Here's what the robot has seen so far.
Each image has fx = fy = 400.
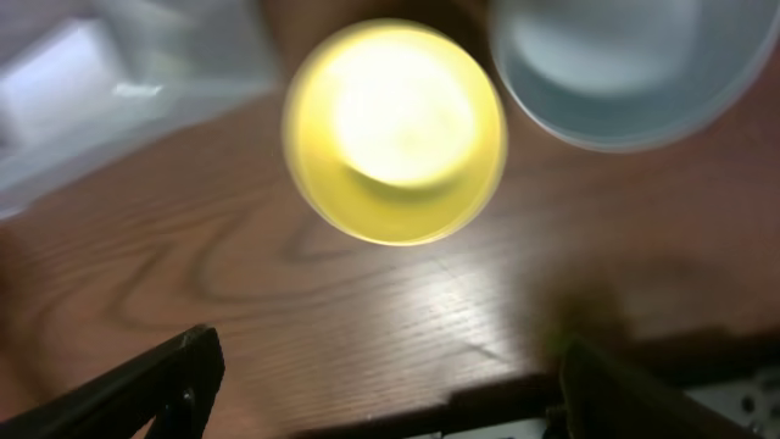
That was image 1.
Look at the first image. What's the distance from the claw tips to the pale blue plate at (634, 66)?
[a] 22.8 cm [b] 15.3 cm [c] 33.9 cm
a
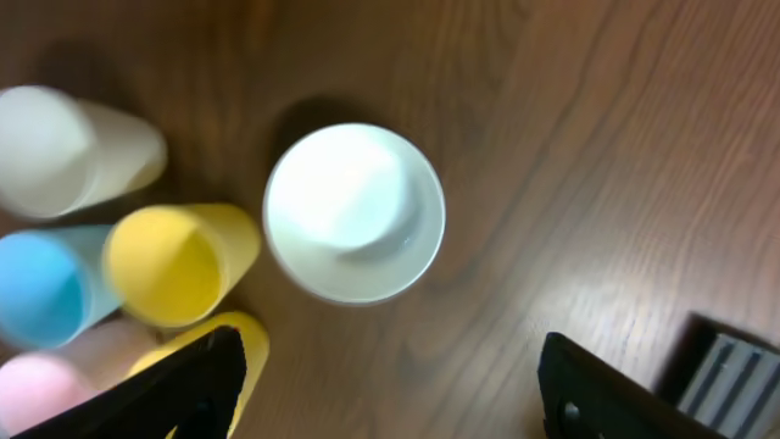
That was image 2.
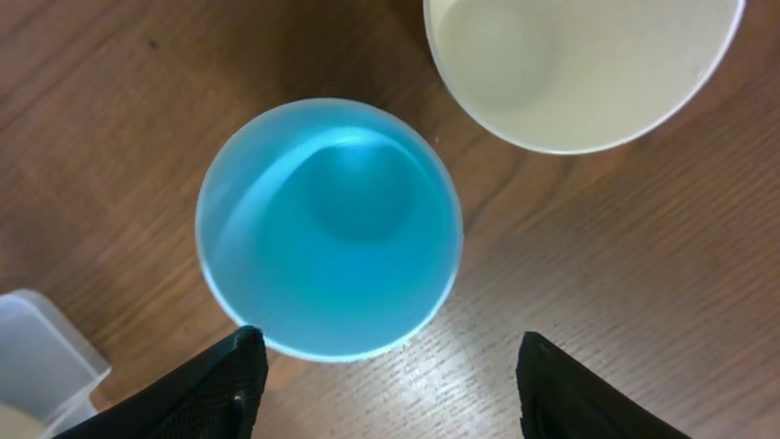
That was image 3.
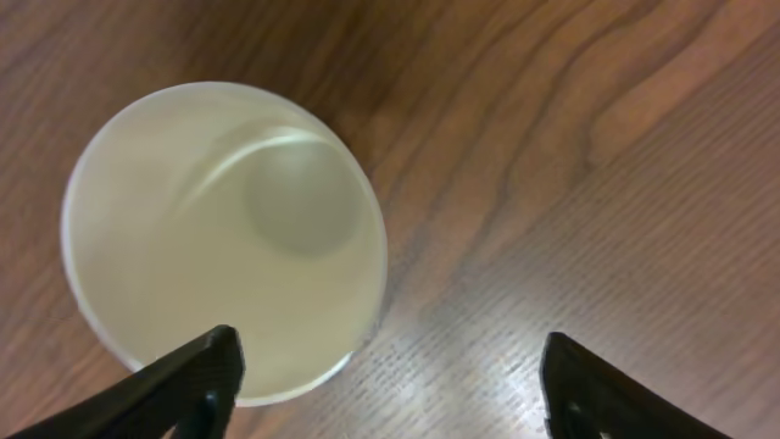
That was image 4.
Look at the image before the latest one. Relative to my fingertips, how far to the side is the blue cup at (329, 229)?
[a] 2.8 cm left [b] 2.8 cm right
a
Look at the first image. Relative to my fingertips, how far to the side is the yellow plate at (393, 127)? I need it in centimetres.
0.3 cm right
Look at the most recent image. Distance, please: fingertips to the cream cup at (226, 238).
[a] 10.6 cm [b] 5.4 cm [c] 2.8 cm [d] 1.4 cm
a
